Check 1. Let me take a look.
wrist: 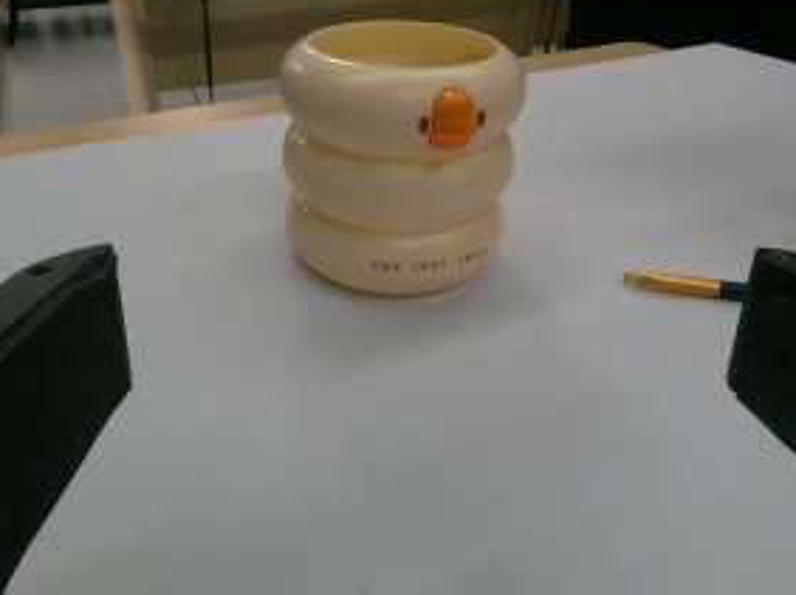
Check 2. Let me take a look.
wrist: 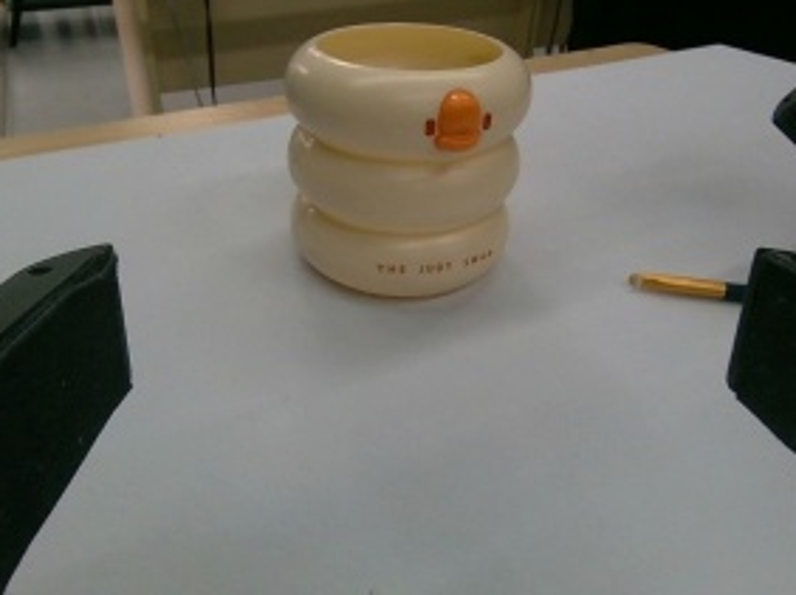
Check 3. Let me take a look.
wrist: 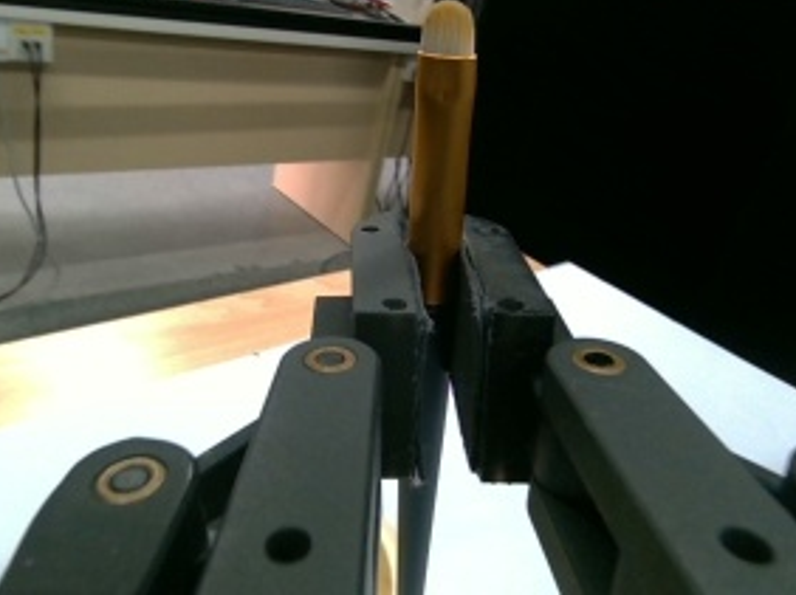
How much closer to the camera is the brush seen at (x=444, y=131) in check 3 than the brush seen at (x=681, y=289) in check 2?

18.0 centimeters

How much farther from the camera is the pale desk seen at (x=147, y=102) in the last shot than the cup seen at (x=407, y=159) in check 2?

127.3 centimeters

